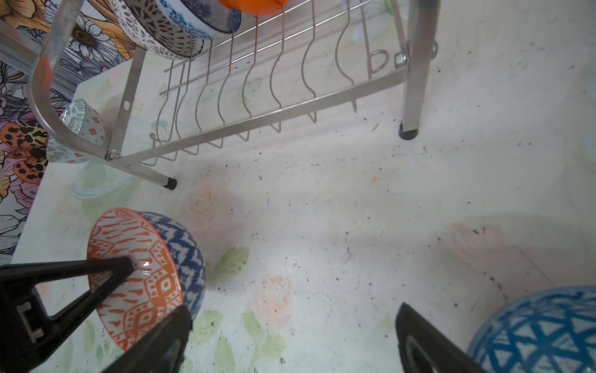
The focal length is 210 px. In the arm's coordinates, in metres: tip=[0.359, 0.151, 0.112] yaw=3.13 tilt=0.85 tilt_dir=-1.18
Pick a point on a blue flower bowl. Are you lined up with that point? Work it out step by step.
Blue flower bowl: at (535, 342)
Spot straight below the gripper: (337, 291)
Gap right in the picture ≈ 0.119 m
Gap up in the picture ≈ -0.021 m
Picture right, in the arm's axes = (cos(yaw), sin(yaw)) = (cos(3.13), sin(3.13)) = (-1.000, 0.012)
Picture up, in the arm's axes = (-sin(yaw), cos(yaw)) = (-0.012, -1.000)
Move = gap right * picture right + gap up * picture up = 0.119 * (-1.000, 0.012) + (-0.021) * (-0.012, -1.000) = (-0.119, 0.022) m
Target = tip + move = (0.359, 0.151) + (-0.119, 0.022) = (0.240, 0.173) m
Length of the move = sqrt((-0.119)^2 + 0.022^2) = 0.121 m
Lined up (within 0.02 m)? 0.121 >= 0.02, so no
